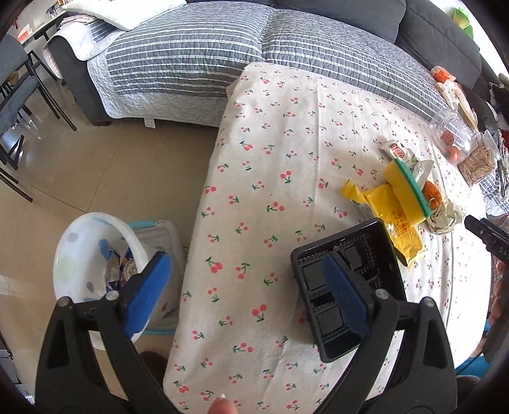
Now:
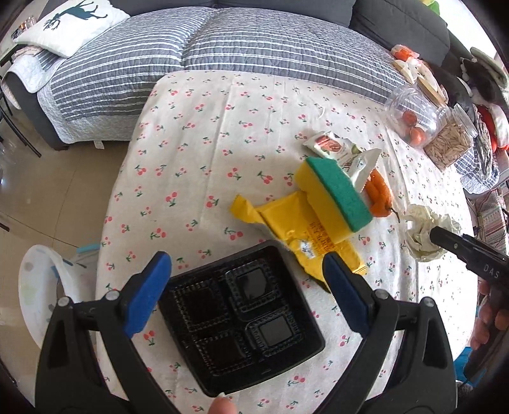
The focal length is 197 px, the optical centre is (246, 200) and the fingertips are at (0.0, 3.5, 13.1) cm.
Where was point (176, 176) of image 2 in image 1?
[288, 157]
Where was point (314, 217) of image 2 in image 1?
[396, 206]
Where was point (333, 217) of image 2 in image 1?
[412, 206]
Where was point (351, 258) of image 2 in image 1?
[417, 241]
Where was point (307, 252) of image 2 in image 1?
[392, 232]
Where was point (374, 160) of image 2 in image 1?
[429, 168]
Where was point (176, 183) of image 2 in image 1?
[288, 163]
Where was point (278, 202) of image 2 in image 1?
[372, 190]
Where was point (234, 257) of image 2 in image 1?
[352, 230]
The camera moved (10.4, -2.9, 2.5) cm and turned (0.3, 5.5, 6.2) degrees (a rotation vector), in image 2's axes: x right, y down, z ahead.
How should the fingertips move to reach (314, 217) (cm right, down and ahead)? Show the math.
In image 1: (396, 206)
Lens distortion: too large to triangulate
Depth by eye ≈ 19.6 cm
Right of the camera ≈ 7.2 cm
Down from the camera ≈ 1.8 cm
From the fingertips = (right, down, depth) - fingertips = (7.2, 1.8, 19.6) - (0.0, 3.5, 13.1) = (7.2, -1.7, 6.5) cm
Would the fingertips close on that exact spot? no
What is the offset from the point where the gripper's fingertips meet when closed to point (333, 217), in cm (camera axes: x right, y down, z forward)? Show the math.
In image 1: (412, 206)
Lens distortion: too large to triangulate
Depth by eye ≈ 16.7 cm
Right of the camera ≈ 8.0 cm
Down from the camera ≈ 1.5 cm
From the fingertips = (right, down, depth) - fingertips = (8.0, 1.5, 16.7) - (0.0, 3.5, 13.1) = (8.0, -2.0, 3.6) cm
Would the fingertips close on that exact spot? no
